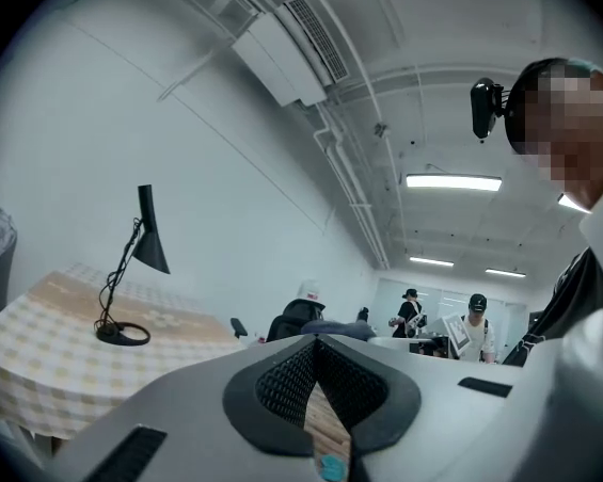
the surface at (302, 239) depth estimate (m) ... 2.29
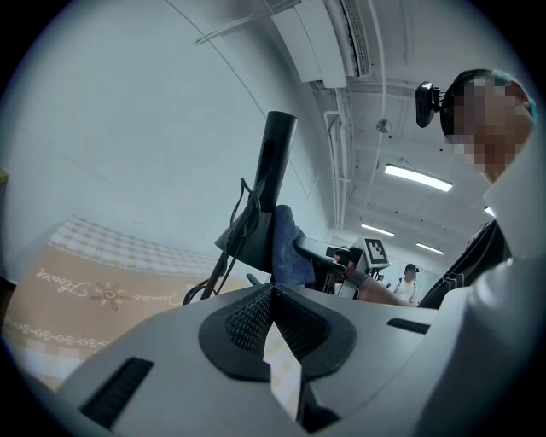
the surface at (191, 275) depth estimate (m) ... 0.56
